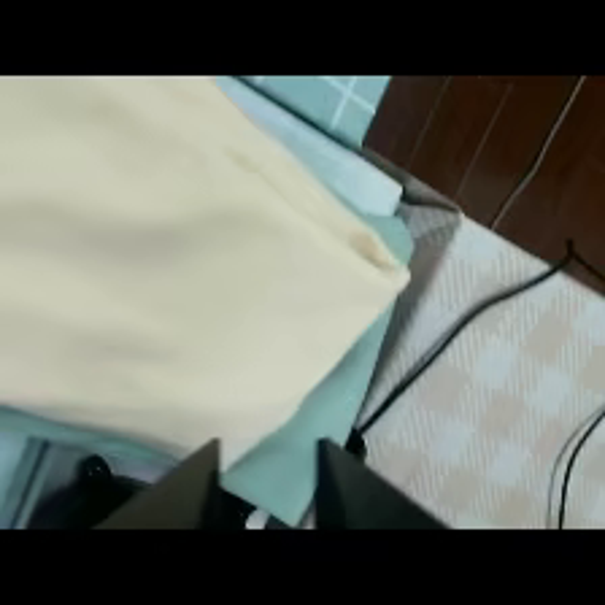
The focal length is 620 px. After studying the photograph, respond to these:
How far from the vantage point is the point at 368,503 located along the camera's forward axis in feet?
0.47

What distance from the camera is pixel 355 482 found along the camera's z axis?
0.520ft

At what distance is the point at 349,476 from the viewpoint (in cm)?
16.2

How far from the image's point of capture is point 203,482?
0.530 ft

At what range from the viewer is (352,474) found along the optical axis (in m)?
0.17
